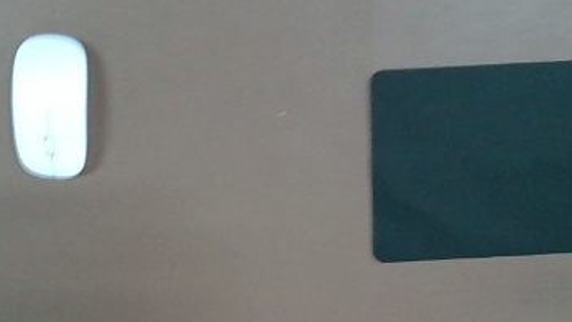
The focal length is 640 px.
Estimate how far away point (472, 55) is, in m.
0.508
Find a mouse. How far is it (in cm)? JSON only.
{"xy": [50, 71], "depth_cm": 50.2}
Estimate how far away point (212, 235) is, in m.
0.548
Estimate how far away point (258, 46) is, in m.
0.507
